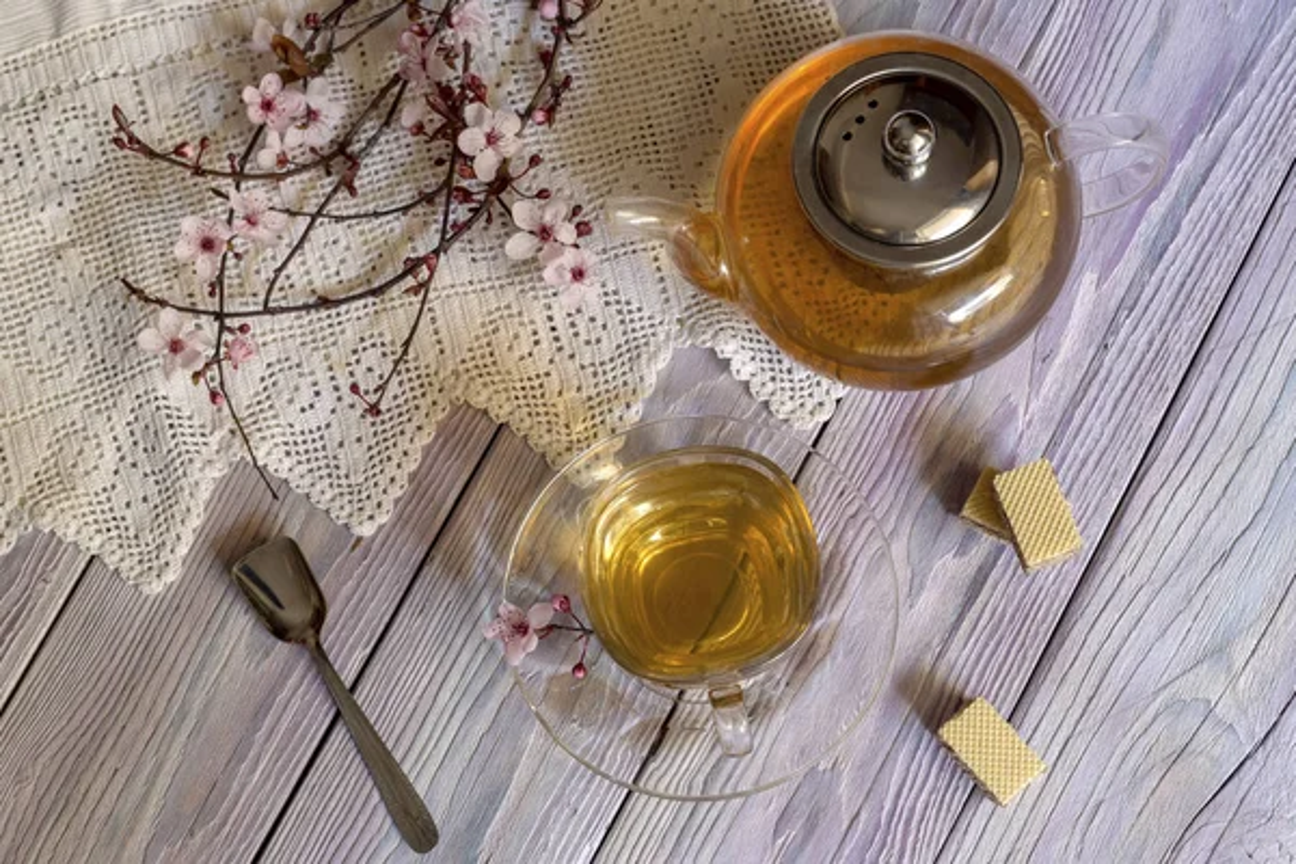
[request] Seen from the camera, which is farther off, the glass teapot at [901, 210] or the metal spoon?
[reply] the metal spoon
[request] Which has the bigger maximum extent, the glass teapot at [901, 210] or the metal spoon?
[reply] the glass teapot
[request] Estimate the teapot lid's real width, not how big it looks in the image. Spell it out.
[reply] eight centimetres
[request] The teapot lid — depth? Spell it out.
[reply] sixty-six centimetres
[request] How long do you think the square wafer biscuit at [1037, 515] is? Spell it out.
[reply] four centimetres
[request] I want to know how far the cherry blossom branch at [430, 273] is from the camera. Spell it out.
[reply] seventy-five centimetres
